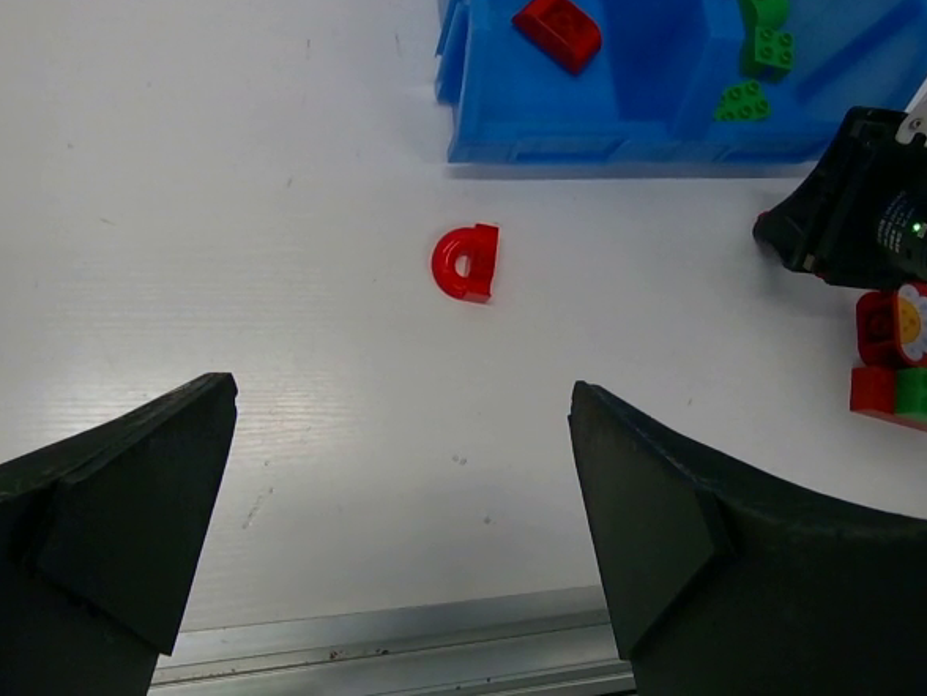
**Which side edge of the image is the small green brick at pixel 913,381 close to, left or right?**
Right.

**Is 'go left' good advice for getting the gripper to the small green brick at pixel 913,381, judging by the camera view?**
No.

